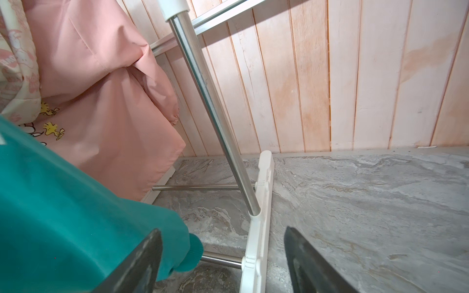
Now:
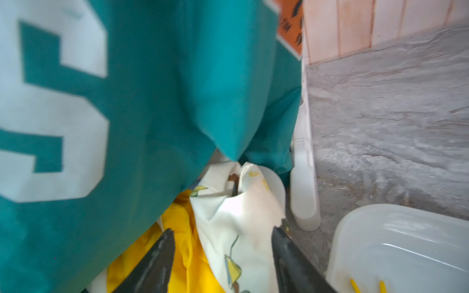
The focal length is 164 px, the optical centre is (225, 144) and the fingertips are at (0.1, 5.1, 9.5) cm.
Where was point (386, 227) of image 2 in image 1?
out of view
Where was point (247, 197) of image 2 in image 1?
out of view
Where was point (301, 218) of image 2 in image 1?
out of view
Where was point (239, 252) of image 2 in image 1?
out of view
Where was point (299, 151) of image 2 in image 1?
[247, 276]
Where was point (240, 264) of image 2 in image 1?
out of view
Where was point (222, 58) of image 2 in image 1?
out of view
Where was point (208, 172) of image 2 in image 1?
out of view
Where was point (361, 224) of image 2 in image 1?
out of view
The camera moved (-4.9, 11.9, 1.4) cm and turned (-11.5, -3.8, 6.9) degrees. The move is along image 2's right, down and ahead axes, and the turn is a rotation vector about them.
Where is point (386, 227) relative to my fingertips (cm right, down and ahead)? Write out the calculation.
Match in image 1: out of view, so can't triangulate
Depth by eye ~ 16.8 cm
Right of the camera ~ 16.6 cm
Down from the camera ~ 8.0 cm
Offset = (right, down, depth) - fingertips = (16.6, 8.0, 16.8) - (0.1, 5.1, 9.5) = (16.5, 2.9, 7.3) cm
Between the fingers? no
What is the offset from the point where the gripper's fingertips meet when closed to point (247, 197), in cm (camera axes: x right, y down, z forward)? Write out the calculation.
Match in image 1: out of view, so can't triangulate
Depth by eye ~ 12.6 cm
Right of the camera ~ 1.7 cm
Down from the camera ~ 3.8 cm
Offset = (right, down, depth) - fingertips = (1.7, 3.8, 12.6) - (0.1, 5.1, 9.5) = (1.6, -1.3, 3.1) cm
Between the fingers? no
